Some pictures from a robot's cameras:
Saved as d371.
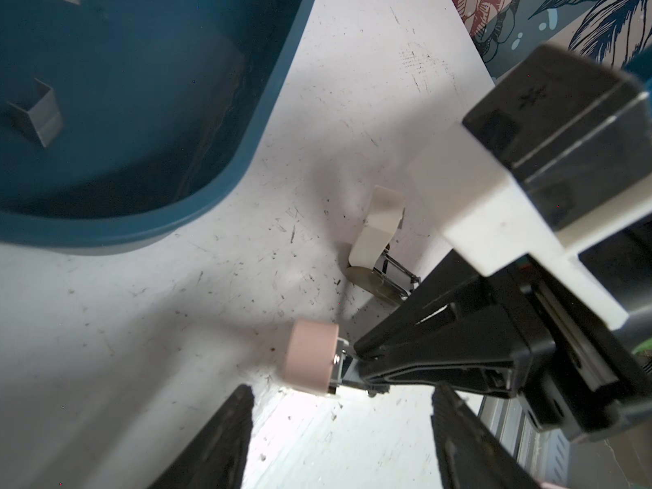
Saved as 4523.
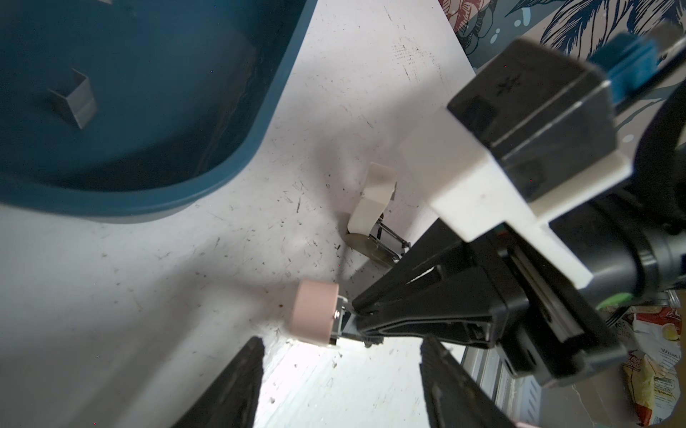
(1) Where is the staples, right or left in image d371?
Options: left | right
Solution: left
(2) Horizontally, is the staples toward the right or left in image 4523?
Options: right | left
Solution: left
